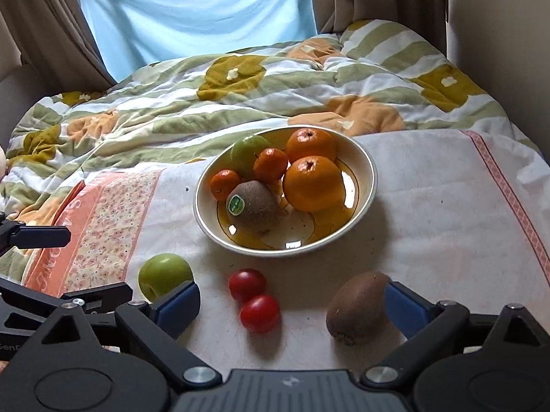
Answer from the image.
Is the red tomato at column 260, row 313 small enough across to fit a 0.02 meters opening? Return a boolean.
False

From where this photo was taken, how far away is the green apple at column 164, row 272? Report lengths in meters.
The depth is 0.261 meters.

Depth to the red tomato at column 260, row 313, please. Report lengths in meters.
Maybe 0.246 meters.

need distance the green apple at column 164, row 272 to the red tomato at column 260, row 313
Report lengths in meters.
Just about 0.095 meters.

